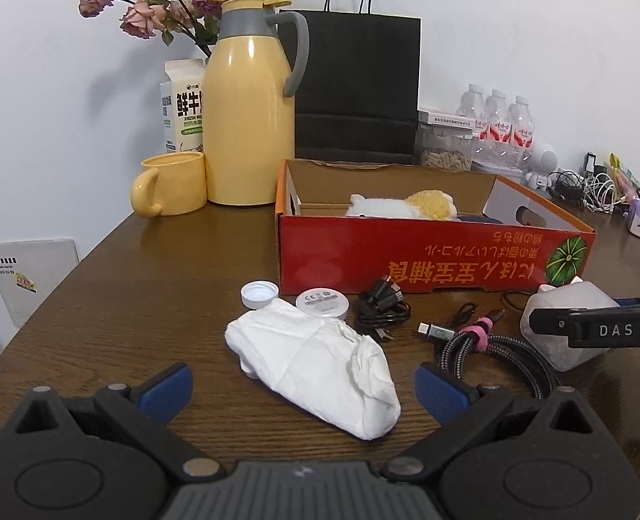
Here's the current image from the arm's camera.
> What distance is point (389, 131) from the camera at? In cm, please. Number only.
59.1
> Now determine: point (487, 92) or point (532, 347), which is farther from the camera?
point (487, 92)
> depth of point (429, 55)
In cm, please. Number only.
62.5
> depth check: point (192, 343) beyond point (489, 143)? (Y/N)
N
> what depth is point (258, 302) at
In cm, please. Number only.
26.3
